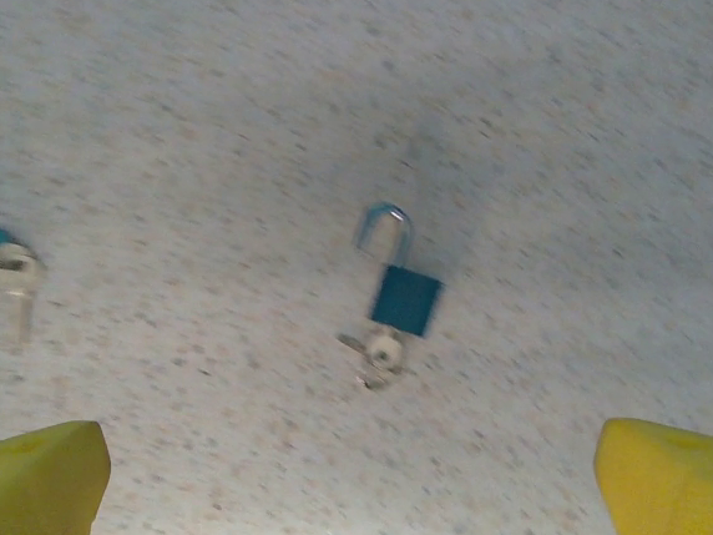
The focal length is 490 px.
From where the picture was taken, the point at (146, 55) is about 22.2 cm away.
The depth of the point at (163, 253) is 21.1 cm.
The camera sees the point at (223, 203) at a depth of 21.3 cm.
The actual distance between the point at (163, 253) and the point at (95, 81) is close to 8.8 cm.
The z-distance from the camera to the point at (0, 341) is 20.6 cm.
